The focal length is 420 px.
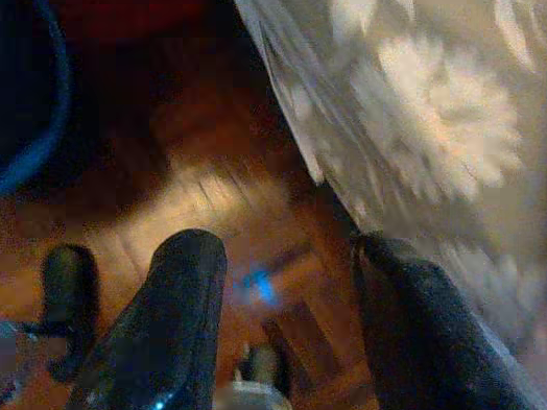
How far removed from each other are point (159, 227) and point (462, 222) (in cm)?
50.6

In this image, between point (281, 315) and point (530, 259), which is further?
point (281, 315)

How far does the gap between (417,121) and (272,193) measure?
43.7 cm

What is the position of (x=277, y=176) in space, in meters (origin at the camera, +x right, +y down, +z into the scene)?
(0.005, -0.042, 0.632)

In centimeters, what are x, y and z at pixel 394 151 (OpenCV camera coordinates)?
(6.4, -2.8, 22.3)

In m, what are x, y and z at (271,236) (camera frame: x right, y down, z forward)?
(-0.002, 0.047, 0.623)

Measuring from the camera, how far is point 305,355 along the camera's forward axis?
1.959 ft

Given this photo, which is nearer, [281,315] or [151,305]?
[151,305]

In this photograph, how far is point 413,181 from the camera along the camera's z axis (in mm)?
217

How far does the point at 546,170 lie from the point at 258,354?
0.487m

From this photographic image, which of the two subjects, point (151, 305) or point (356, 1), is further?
point (356, 1)

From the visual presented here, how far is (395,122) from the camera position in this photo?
0.700 ft

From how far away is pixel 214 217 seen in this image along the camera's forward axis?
63.1 cm

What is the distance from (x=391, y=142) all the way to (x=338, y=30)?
6.7 centimetres

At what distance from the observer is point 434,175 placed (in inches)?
7.96

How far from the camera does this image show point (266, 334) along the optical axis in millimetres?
604

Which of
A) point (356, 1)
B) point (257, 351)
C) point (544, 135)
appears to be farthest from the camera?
point (257, 351)

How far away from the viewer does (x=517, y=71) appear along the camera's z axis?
0.174 meters

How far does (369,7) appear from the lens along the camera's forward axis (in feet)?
0.698

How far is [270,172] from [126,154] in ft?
0.734

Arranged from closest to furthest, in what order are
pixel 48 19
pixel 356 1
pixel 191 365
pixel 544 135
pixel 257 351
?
pixel 191 365, pixel 544 135, pixel 356 1, pixel 48 19, pixel 257 351

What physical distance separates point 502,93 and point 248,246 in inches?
18.86

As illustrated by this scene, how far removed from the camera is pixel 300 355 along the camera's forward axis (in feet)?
1.960
